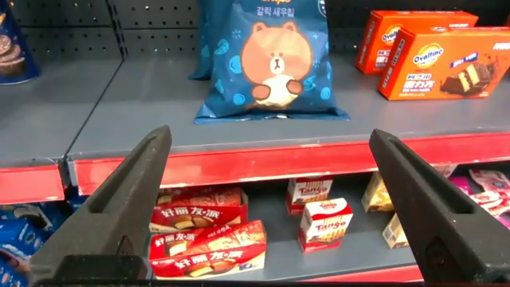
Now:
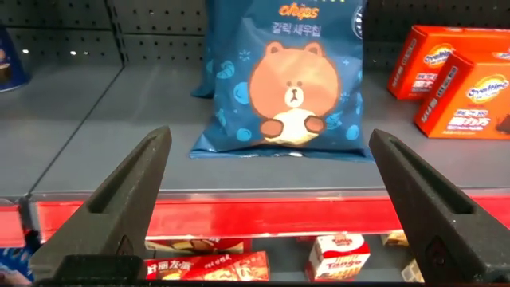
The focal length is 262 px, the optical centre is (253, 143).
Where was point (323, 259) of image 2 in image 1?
[312, 221]
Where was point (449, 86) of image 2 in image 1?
[399, 56]
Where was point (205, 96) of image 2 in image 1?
[201, 77]
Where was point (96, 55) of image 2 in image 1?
[97, 49]
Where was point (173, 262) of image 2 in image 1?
[178, 235]
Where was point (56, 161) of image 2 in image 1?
[81, 132]
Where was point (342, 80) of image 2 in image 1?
[313, 50]
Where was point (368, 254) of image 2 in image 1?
[351, 215]
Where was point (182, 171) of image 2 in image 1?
[190, 133]
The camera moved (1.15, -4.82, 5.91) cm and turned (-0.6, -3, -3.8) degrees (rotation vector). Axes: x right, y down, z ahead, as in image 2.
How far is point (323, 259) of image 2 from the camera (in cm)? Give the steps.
Same point in image 1: (312, 221)
Lens distortion: small
Corrected for the turn = (312, 221) rotated by (0.6, 3, 3.8) degrees = (321, 223)
Shift in y = 223 - 259 = -36 px
Pixels from centre = 223 - 143 = 80 px
Depth = (focal length * move down - pixels from centre * move ahead) / shift = (262 * (-4.82) - 80 * 5.91) / (-36) = (-1262.84 - 472.8) / (-36) = -1735.64 / (-36) = 48.2 cm
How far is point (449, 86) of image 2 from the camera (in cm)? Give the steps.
Same point in image 1: (399, 56)
Lens distortion: small
Corrected for the turn = (399, 56) rotated by (0.6, 3, 3.8) degrees = (424, 61)
Shift in x = 424 - 449 = -25 px
Pixels from centre = 424 - 253 = 171 px
Depth = (focal length * move right - pixels from centre * move ahead) / shift = (262 * 1.15 - 171 * 5.91) / (-25) = (301.3 - 1010.61) / (-25) = -709.31 / (-25) = 28.4 cm
